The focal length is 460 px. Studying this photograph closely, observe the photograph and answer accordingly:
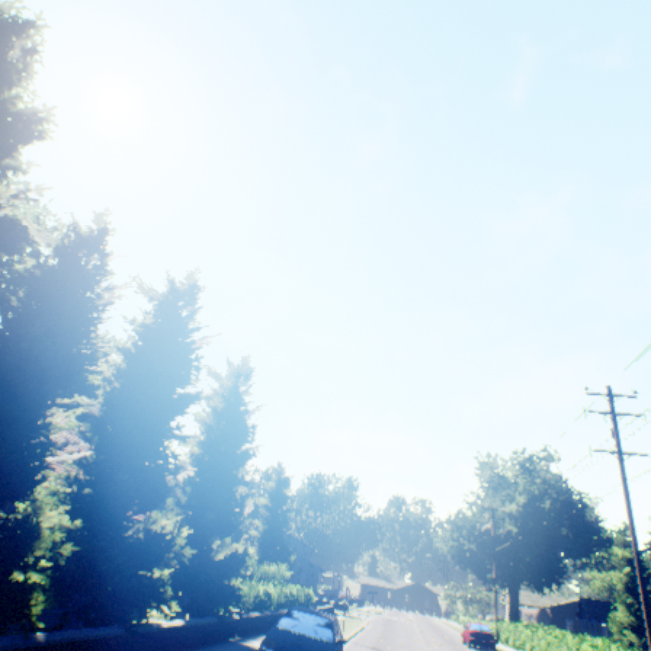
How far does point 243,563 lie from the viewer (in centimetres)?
1691

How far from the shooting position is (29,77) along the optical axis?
8642 mm

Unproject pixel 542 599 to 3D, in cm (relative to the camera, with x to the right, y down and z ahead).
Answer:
(3521, 4488, 7731)

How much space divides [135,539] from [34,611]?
4.50 m

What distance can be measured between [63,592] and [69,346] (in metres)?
5.62

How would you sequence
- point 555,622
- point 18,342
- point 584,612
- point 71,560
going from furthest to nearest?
point 555,622, point 584,612, point 71,560, point 18,342

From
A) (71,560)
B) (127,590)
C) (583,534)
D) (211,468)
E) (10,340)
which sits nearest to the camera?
(10,340)

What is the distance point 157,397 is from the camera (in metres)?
13.1

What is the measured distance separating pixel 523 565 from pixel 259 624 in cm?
5055

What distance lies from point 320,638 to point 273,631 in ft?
4.13

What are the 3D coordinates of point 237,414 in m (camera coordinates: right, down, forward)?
(-3.73, 3.77, 19.25)

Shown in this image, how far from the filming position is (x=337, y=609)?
5554 cm

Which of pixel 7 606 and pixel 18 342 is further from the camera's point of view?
pixel 18 342

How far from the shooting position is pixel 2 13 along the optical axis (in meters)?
8.09

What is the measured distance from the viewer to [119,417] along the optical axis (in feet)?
40.8

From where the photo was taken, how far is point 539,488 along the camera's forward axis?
62.6 m

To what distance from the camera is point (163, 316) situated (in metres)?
13.5

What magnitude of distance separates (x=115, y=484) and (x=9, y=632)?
5151 millimetres

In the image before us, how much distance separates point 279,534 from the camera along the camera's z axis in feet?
192

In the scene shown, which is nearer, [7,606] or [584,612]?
[7,606]

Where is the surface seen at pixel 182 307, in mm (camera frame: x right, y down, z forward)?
(-4796, -575, 15235)

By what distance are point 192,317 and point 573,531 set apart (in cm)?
6890

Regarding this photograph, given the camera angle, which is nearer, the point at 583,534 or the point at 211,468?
the point at 211,468
